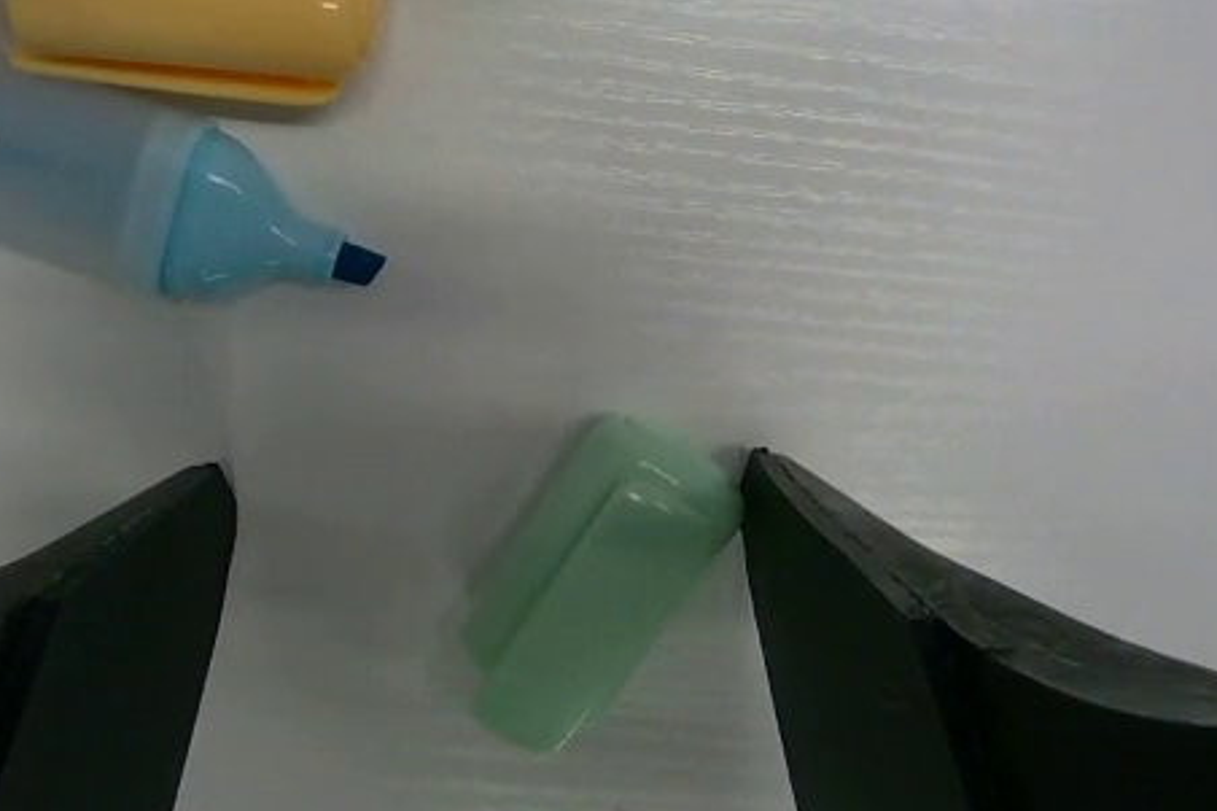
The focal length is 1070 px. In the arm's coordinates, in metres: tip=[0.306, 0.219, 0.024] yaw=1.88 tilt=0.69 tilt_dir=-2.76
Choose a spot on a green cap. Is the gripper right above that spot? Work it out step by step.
Green cap: at (634, 515)
Spot straight below the gripper: (484, 487)
Offset right in the picture ≈ 0.021 m
Offset up in the picture ≈ -0.001 m
Picture right, in the arm's axes = (cos(yaw), sin(yaw)) = (cos(1.88), sin(1.88)) = (-0.304, 0.953)
Picture up, in the arm's axes = (-sin(yaw), cos(yaw)) = (-0.953, -0.304)
Move = offset right × picture right + offset up × picture up = 0.021 × (-0.304, 0.953) + (-0.001) × (-0.953, -0.304) = (-0.005, 0.020) m
Goal = tip + move = (0.306, 0.219) + (-0.005, 0.020) = (0.301, 0.239) m
Distance to move = √((-0.005)² + 0.020²) = 0.021 m
Lined up (within 0.02 m)? 0.021 ≥ 0.02, so no
